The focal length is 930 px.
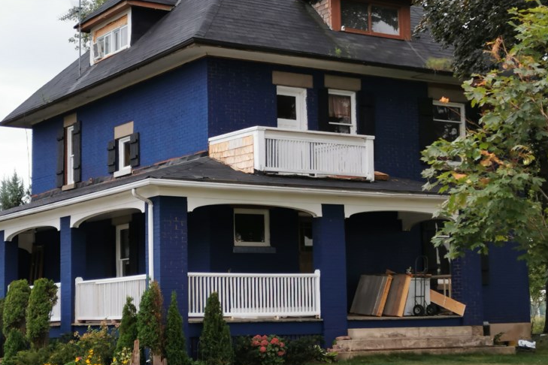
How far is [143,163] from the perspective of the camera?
23006 mm

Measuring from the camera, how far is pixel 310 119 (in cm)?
2206

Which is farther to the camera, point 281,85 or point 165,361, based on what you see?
point 281,85

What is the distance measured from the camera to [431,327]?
20.4 meters

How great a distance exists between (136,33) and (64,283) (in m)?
7.45

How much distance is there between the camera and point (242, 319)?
1840 centimetres

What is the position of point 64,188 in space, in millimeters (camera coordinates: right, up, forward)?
(-5971, -161, 26417)

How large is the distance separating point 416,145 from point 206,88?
5.92 meters

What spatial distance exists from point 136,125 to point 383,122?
6227 mm

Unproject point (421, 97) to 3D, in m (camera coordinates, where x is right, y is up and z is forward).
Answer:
(3.78, 2.19, 23.76)

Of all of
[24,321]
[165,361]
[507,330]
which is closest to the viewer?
[165,361]

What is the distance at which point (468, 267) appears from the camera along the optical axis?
2146 cm

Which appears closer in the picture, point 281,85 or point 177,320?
point 177,320

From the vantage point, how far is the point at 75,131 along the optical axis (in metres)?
26.2

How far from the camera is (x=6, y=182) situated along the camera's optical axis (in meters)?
43.2

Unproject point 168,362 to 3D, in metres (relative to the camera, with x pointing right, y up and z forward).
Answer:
(-1.92, -3.27, 16.80)

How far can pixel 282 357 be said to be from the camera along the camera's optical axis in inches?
709

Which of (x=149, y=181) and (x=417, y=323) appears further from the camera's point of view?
(x=417, y=323)

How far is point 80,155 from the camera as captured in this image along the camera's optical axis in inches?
1019

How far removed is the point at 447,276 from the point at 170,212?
7141 millimetres

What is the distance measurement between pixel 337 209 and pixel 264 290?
2.36m

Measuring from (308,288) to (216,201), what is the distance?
2811mm

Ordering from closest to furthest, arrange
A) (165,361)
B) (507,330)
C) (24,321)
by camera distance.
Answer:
(165,361) → (24,321) → (507,330)
